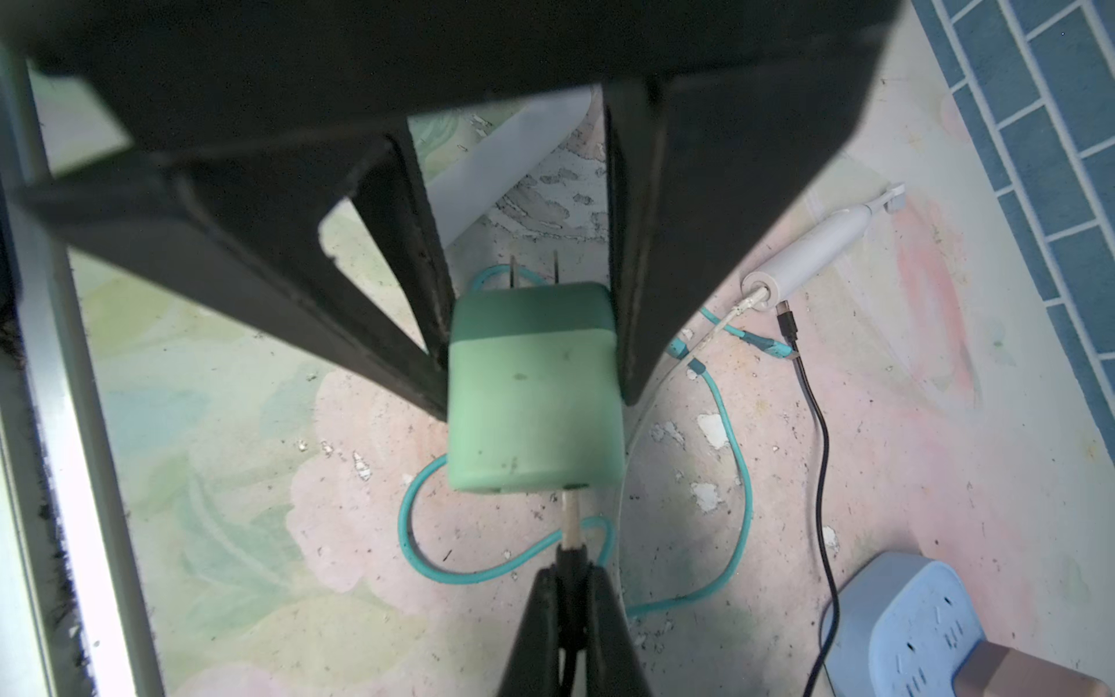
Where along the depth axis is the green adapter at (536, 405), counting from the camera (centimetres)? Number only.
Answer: 8.3
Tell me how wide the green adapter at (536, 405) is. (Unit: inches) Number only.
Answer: 1.4
